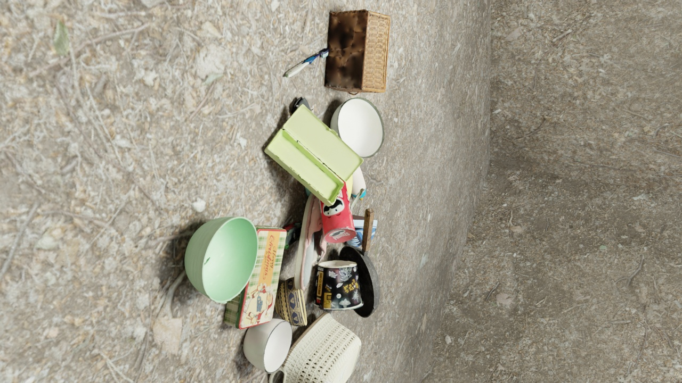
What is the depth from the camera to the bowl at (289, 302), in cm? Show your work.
Edges: (289, 278), (294, 326)
Real size across the view ≈ 11.0 cm
Apparent size = √((294 − 289)² + (326 − 278)²) = 48 px
Focal length ≈ 490 px
Depth = focal length × real size / apparent size = 490 × 11.0 / 48 = 112.3 cm
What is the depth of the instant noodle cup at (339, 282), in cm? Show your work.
Edges: (339, 260), (339, 310)
Real size across the view ≈ 13.2 cm
Apparent size = 310 − 260 = 50 px
Depth = focal length × real size / apparent size = 490 × 13.2 / 50 = 129.4 cm
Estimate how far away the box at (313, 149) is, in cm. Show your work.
Edges: (282, 126), (346, 181)
Real size across the view ≈ 17.9 cm
Apparent size = √((346 − 282)² + (181 − 126)²) = 84 px
Depth = focal length × real size / apparent size = 490 × 17.9 / 84 = 104.4 cm
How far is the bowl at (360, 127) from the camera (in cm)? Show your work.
Edges: (338, 107), (379, 148)
Real size across the view ≈ 14.9 cm
Apparent size = √((379 − 338)² + (148 − 107)²) = 58 px
Depth = focal length × real size / apparent size = 490 × 14.9 / 58 = 125.9 cm
